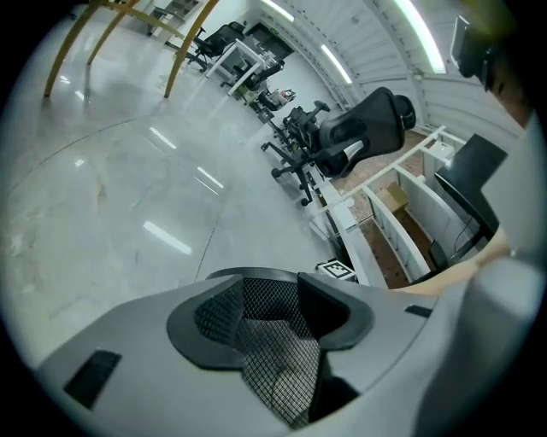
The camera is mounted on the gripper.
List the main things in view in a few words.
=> Office chairs, desks, wooden legs, ceiling lights, floor
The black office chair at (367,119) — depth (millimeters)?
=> 595
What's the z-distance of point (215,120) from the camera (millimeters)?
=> 647
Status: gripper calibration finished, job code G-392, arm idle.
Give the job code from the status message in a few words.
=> G-392
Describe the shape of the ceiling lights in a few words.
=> Long, straight strips
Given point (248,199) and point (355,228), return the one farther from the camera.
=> point (355,228)
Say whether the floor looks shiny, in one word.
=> Yes
